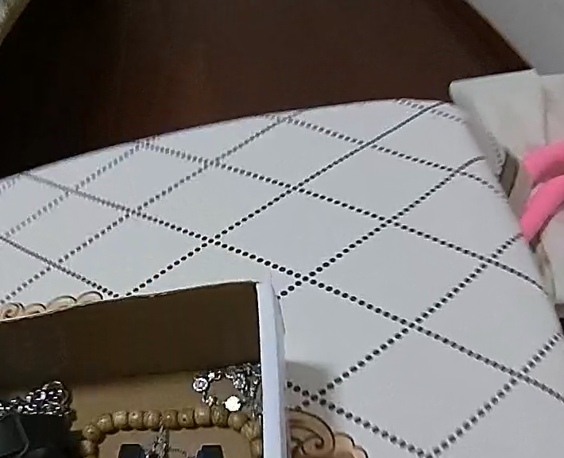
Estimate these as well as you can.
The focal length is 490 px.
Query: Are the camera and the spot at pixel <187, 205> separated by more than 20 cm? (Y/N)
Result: Y
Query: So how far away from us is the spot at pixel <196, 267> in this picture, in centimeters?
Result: ~28 cm
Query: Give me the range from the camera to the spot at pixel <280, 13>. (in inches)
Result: ~55 in
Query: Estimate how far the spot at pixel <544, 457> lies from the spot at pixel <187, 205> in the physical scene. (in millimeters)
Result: ~252 mm
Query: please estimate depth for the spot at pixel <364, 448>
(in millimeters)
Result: ~206 mm
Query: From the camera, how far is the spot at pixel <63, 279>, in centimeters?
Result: ~29 cm
